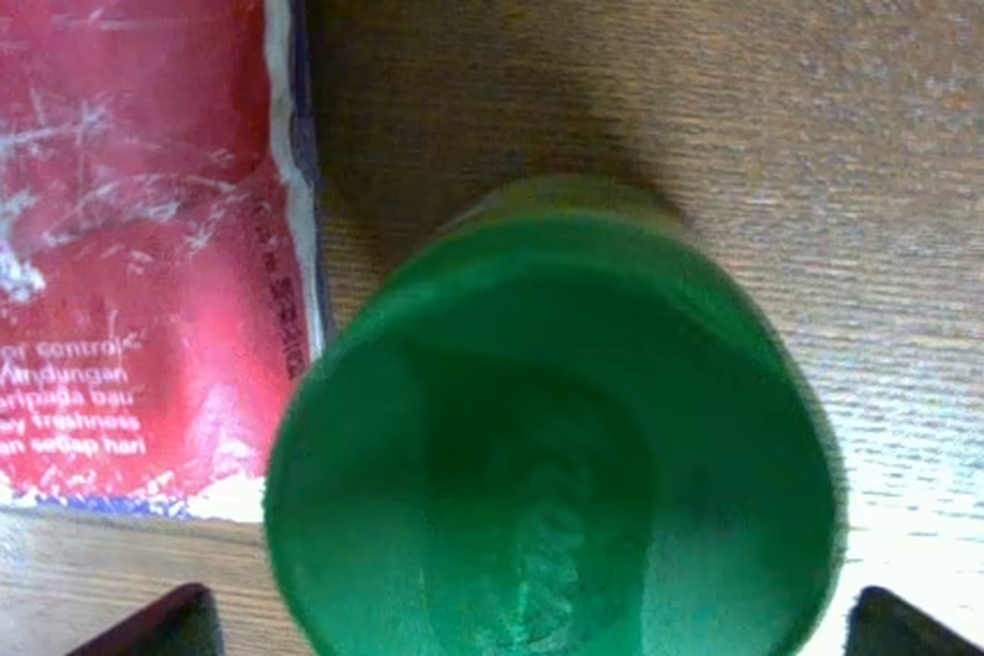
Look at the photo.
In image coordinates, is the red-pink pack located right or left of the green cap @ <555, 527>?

left

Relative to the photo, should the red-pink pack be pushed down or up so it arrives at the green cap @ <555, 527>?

down

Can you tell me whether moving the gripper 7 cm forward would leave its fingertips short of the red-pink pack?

no

